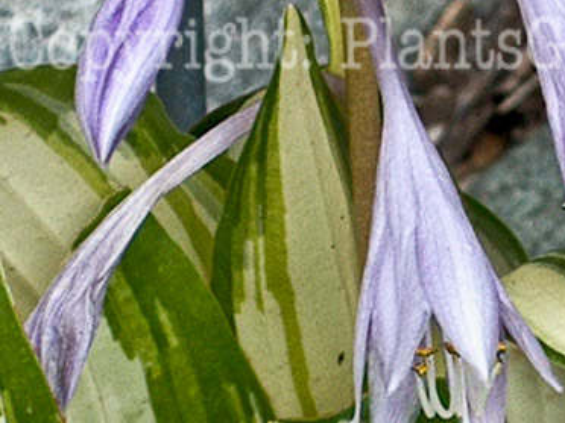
Operator: How far back from the lens is the variegated hosta leaf at (292, 241)? Roughly is fine.
Robot: Roughly 26 centimeters.
